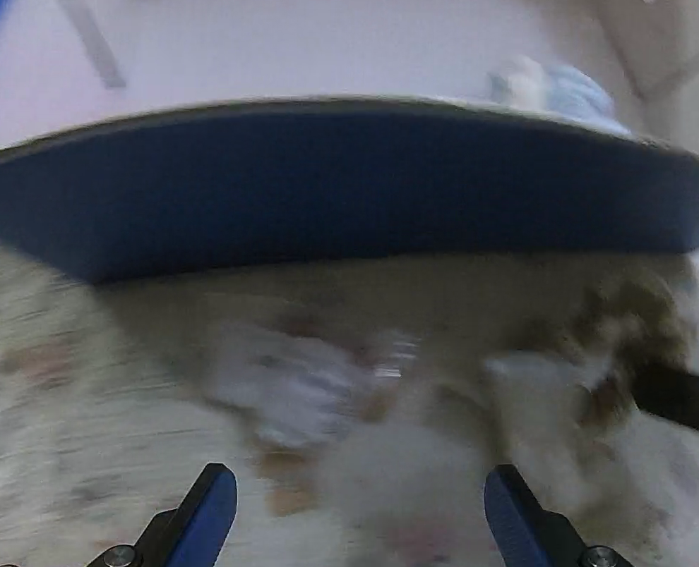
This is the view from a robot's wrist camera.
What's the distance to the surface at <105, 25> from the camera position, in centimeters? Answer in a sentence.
In camera coordinates, the surface at <105, 25> has a depth of 15.9 cm.
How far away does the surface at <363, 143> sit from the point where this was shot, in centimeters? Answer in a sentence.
The depth of the surface at <363, 143> is 8.5 cm.
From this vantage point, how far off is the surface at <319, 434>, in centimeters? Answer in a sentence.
The surface at <319, 434> sits 15.1 cm from the camera.
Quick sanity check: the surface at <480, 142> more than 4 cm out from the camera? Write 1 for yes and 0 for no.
1
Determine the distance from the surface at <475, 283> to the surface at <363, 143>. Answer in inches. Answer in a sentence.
A string stretched from the surface at <475, 283> to the surface at <363, 143> would measure 4.5 in.
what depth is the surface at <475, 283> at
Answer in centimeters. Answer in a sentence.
From the viewpoint of this photo, the surface at <475, 283> is 18.4 cm away.
